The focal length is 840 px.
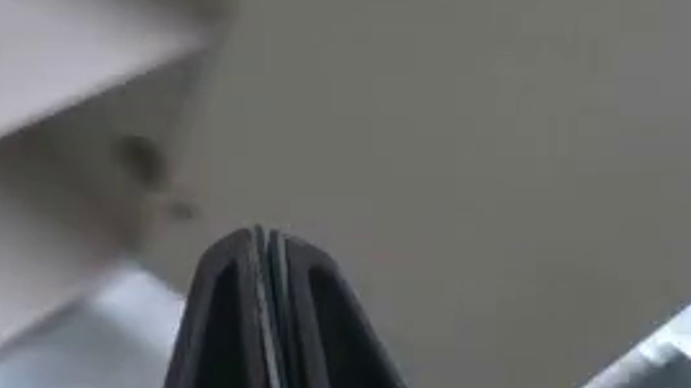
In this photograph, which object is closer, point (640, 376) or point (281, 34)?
point (281, 34)

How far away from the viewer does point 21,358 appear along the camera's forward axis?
0.791 metres

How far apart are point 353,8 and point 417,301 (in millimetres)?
226

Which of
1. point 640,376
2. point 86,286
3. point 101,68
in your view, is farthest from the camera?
point 640,376

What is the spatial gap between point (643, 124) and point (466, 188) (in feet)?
0.388

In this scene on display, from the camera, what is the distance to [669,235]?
545 millimetres

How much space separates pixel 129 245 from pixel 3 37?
27.7 centimetres

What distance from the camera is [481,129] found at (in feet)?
1.849

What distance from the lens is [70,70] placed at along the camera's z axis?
55.1 centimetres

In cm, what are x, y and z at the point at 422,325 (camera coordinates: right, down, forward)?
(5.8, 10.3, 66.4)

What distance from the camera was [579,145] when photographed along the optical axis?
21.30 inches

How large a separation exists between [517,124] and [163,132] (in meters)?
0.293

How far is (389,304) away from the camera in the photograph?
2.195 ft

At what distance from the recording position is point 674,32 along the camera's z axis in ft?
1.602

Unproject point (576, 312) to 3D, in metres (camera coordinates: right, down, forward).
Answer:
(0.155, 0.082, 0.600)

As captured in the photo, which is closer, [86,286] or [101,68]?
[101,68]

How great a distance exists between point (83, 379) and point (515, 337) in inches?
17.15

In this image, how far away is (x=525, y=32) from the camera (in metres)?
0.522

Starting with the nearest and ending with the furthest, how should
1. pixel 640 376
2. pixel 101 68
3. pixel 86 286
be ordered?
1. pixel 101 68
2. pixel 86 286
3. pixel 640 376

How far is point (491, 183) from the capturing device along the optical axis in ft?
1.900

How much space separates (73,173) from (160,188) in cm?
12.4

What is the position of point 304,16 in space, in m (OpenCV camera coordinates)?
(-0.030, -0.117, 0.581)
